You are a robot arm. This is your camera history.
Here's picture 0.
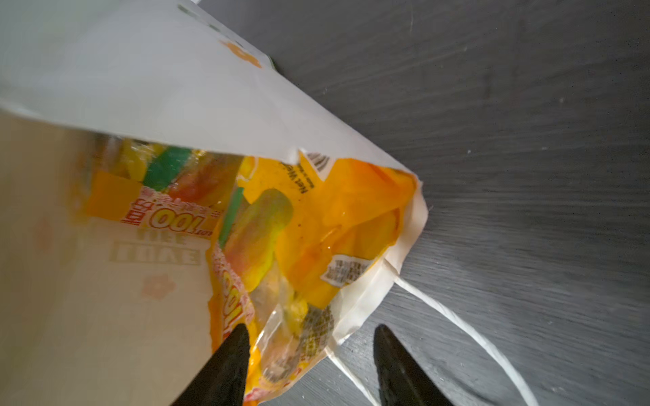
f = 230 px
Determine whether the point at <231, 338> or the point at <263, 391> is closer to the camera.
point at <231, 338>
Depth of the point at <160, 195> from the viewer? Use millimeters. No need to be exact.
197
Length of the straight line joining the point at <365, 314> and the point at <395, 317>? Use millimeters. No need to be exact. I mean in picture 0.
24
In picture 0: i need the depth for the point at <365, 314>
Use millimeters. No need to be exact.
165
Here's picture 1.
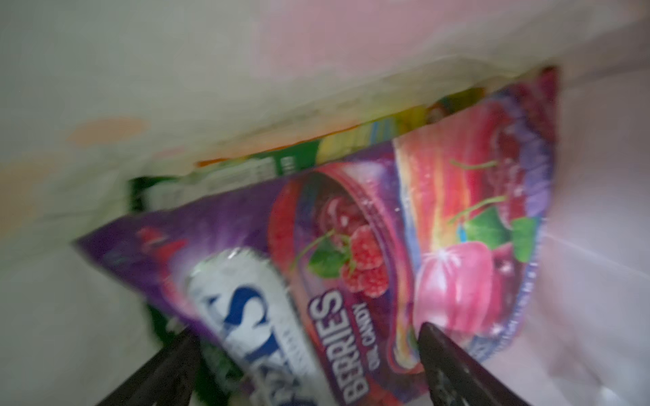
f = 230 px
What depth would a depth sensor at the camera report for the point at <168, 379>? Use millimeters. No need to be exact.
71
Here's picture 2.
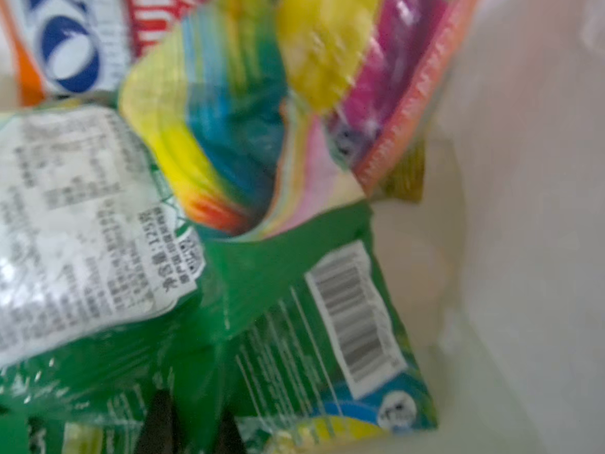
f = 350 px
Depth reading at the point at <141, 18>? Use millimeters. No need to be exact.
98
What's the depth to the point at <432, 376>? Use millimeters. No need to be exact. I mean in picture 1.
83
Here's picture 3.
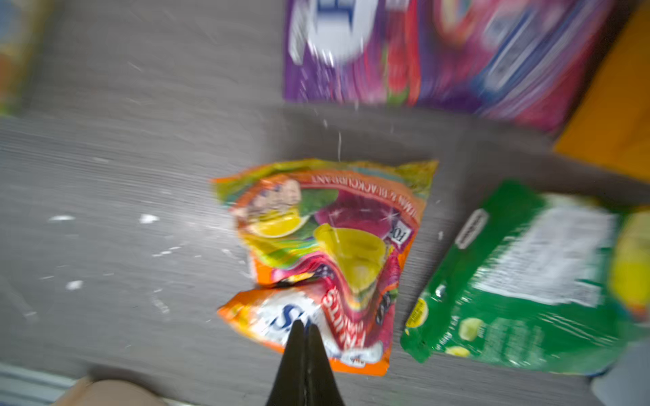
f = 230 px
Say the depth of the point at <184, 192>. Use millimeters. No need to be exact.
165
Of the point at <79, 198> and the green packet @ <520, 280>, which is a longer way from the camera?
point at <79, 198>
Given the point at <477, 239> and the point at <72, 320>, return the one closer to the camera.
point at <477, 239>
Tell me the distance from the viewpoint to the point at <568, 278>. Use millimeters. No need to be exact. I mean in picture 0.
115
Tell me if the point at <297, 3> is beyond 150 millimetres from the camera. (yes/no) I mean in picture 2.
no
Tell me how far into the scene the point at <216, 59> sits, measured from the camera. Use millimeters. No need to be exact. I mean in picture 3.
137
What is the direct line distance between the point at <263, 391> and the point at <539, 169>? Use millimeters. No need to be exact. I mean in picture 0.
184
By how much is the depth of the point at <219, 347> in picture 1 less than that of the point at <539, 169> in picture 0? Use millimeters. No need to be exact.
37
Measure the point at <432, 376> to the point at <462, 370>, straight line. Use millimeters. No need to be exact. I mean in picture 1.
21
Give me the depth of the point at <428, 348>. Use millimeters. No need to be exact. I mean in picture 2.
144
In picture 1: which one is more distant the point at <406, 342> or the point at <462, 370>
point at <406, 342>
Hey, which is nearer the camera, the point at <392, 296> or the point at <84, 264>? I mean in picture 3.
point at <392, 296>
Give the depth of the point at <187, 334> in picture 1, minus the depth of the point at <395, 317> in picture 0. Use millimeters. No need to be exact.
-84
